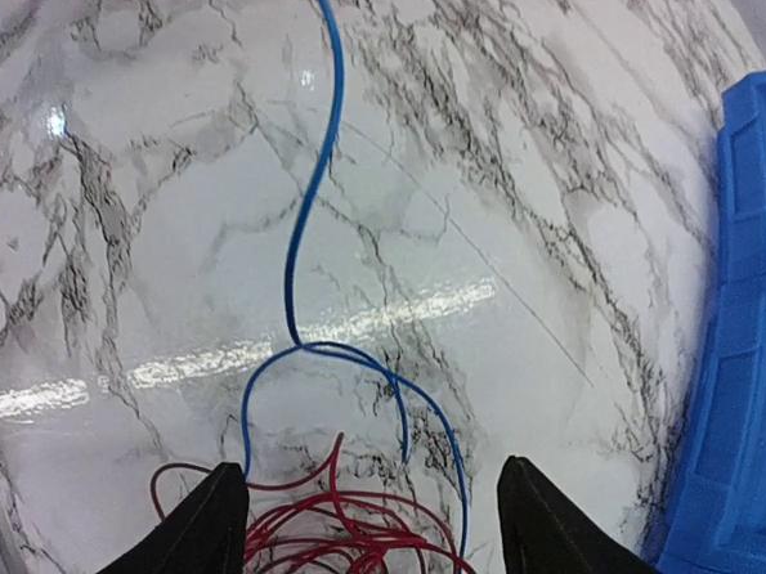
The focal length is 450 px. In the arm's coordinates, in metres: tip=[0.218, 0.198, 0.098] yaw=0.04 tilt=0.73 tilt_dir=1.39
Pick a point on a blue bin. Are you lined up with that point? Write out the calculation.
Blue bin: pixel (748, 206)
Where the gripper would land if it went straight down: (334, 438)
Gap right in the image ≈ 0.236 m
Gap up in the image ≈ 0.105 m
Image right, in the arm's axes = (cos(yaw), sin(yaw)) = (cos(0.04), sin(0.04)) = (0.999, 0.040)
Image up, in the arm's axes = (-sin(yaw), cos(yaw)) = (-0.040, 0.999)
Move = gap right * image right + gap up * image up = 0.236 * (0.999, 0.040) + 0.105 * (-0.040, 0.999) = (0.232, 0.114) m
Goal = tip + move = (0.218, 0.198) + (0.232, 0.114) = (0.450, 0.312) m
Length of the move = sqrt(0.232^2 + 0.114^2) = 0.258 m
Lined up (within 0.02 m)? 0.258 >= 0.02, so no
